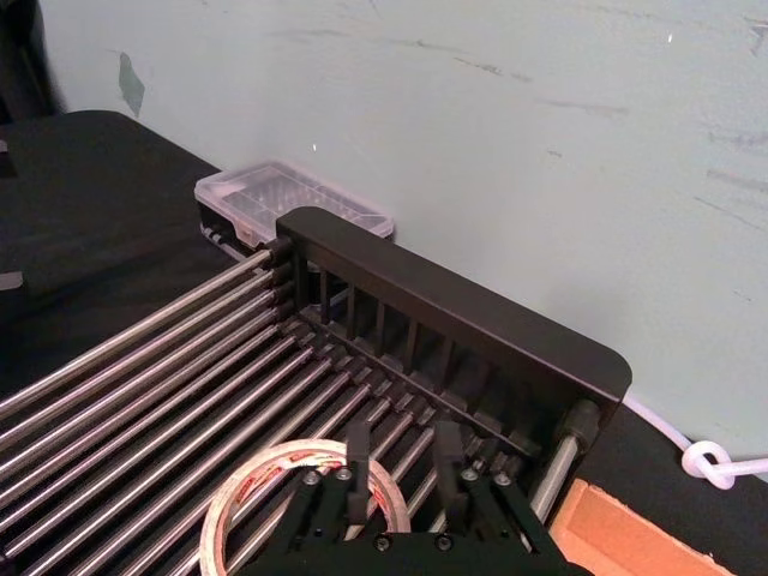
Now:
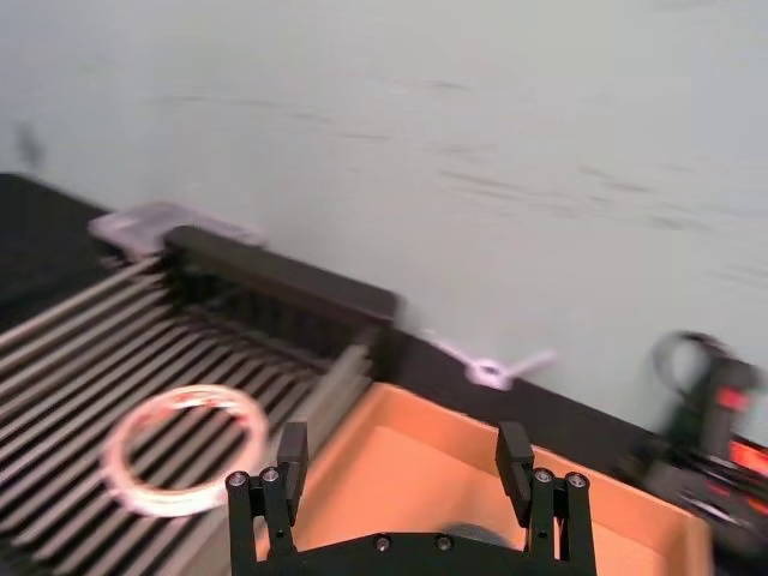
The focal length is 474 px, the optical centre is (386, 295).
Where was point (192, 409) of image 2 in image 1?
[306, 469]
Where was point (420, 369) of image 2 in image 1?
[602, 436]
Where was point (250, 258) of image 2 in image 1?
[396, 267]
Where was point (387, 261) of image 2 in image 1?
[571, 281]
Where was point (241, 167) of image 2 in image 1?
[379, 130]
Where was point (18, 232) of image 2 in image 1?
[112, 184]
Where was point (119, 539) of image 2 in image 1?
out of view
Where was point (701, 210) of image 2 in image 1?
out of view
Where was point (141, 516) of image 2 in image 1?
out of view
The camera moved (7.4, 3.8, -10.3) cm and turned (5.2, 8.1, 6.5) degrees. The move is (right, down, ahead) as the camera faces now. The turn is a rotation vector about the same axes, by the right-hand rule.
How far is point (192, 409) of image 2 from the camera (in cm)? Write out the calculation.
Same point in image 1: (306, 469)
Lens distortion: small
Corrected for the turn = (306, 469) rotated by (-5.2, -8.1, -6.5) degrees = (255, 539)
Disparity in y = 539 - 409 = 130 px
Pixels from centre = 539 - 295 = 244 px
Depth = (focal length * move down - pixels from centre * move ahead) / disparity = (474 * 3.8 - 244 * (-10.3)) / 130 = (1801.2 - (-2513.2)) / 130 = 4314.4 / 130 = 33.2 cm
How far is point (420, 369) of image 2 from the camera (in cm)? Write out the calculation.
Same point in image 1: (602, 436)
Lens distortion: small
Corrected for the turn = (602, 436) rotated by (-5.2, -8.1, -6.5) degrees = (547, 454)
Disparity in x = 547 - 420 = 127 px
Pixels from centre = 547 - 386 = 161 px
Depth = (focal length * move right - pixels from centre * move ahead) / disparity = (474 * 7.4 - 161 * (-10.3)) / 127 = (3507.6 - (-1658.3)) / 127 = 5165.9 / 127 = 40.7 cm
